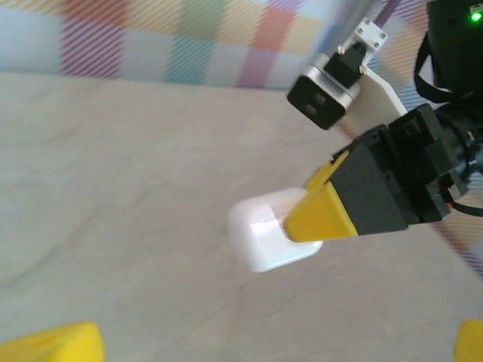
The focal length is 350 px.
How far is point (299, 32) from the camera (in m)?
0.784
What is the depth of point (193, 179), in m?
0.499
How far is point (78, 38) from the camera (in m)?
0.521
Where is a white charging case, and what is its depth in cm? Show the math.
Position in the image: (261, 233)
Opposite edges: (261, 195), (284, 265)
Apparent span = √((284 − 261)² + (265 − 195)²) = 74 px
True span ≈ 4.4 cm
Distance from the camera = focal length × true span ÷ apparent span = 350 × 4.4 ÷ 74 = 20.8 cm
